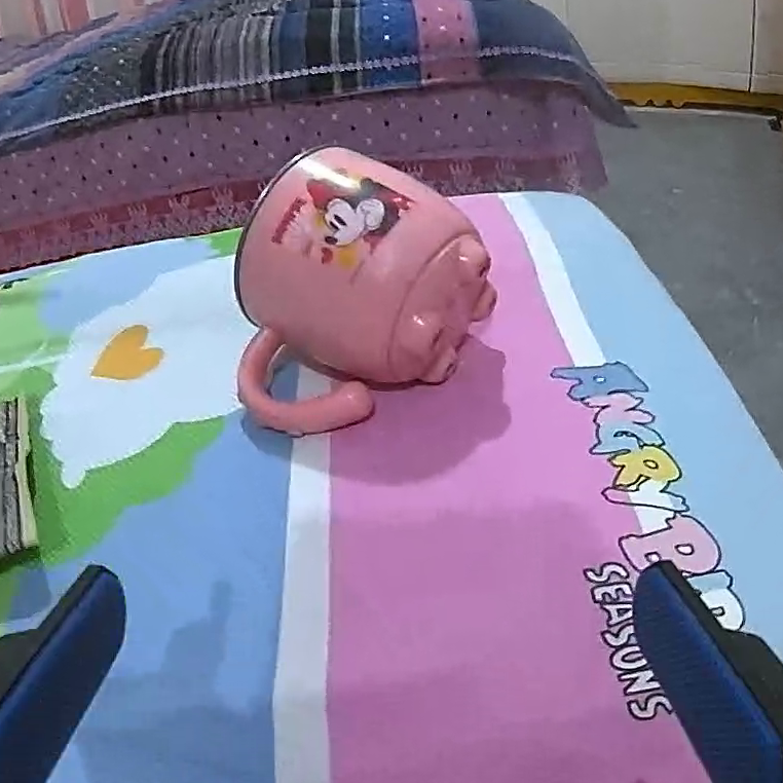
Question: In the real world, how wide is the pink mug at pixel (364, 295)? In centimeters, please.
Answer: 9.1 cm

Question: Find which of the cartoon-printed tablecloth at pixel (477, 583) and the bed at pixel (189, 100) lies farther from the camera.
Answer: the bed

